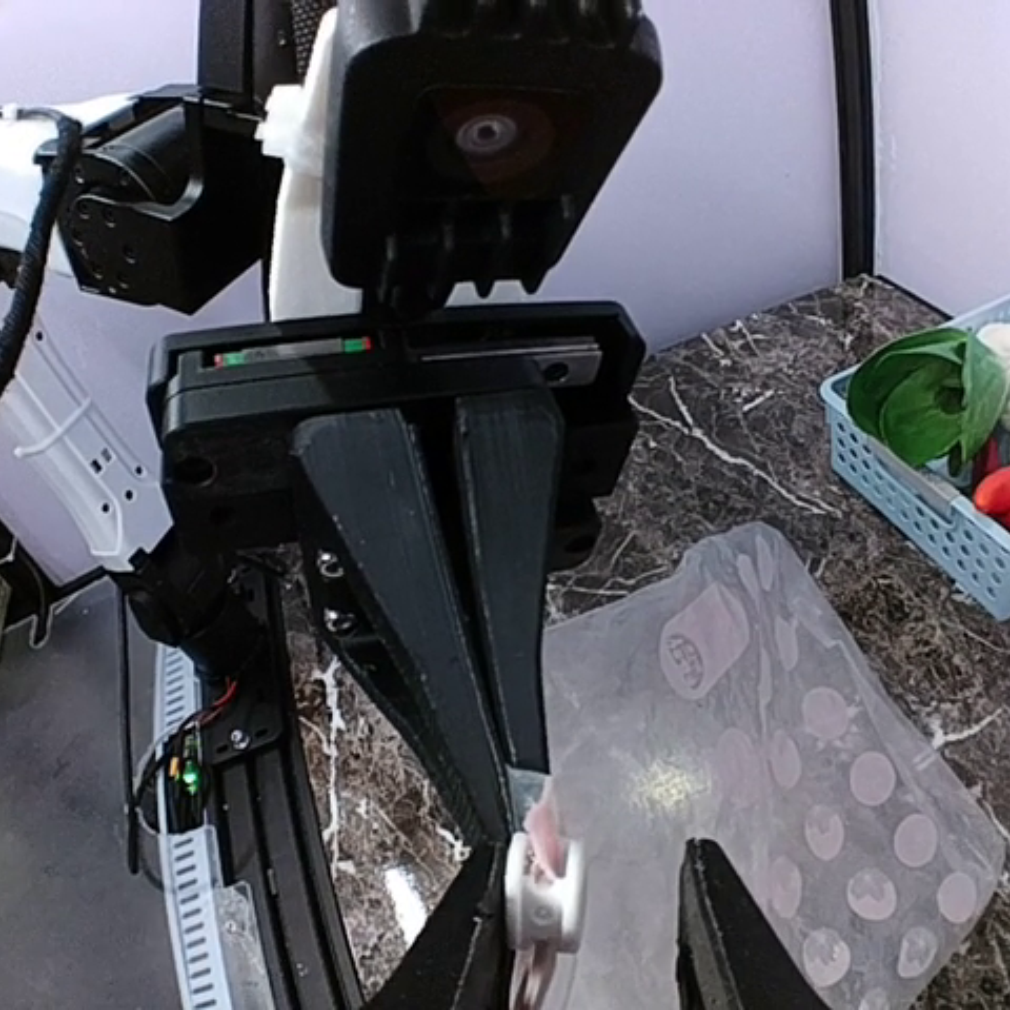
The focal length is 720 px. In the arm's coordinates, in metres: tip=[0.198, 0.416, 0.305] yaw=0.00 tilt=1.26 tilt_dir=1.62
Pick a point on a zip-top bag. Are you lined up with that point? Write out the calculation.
Zip-top bag: pixel (783, 758)
Spot straight below the gripper: (597, 871)
Gap right in the picture ≈ 0.062 m
Gap up in the picture ≈ 0.155 m
Picture right, in the arm's axes = (cos(yaw), sin(yaw)) = (cos(0.00), sin(0.00)) = (1.000, 0.000)
Picture up, in the arm's axes = (-sin(yaw), cos(yaw)) = (0.000, 1.000)
Move = gap right × picture right + gap up × picture up = 0.062 × (1.000, 0.000) + 0.155 × (0.000, 1.000) = (0.062, 0.155) m
Goal = tip + move = (0.198, 0.416) + (0.062, 0.155) = (0.260, 0.571) m
Length of the move = √(0.062² + 0.155²) = 0.167 m
Lined up (within 0.02 m)? 0.167 ≥ 0.02, so no
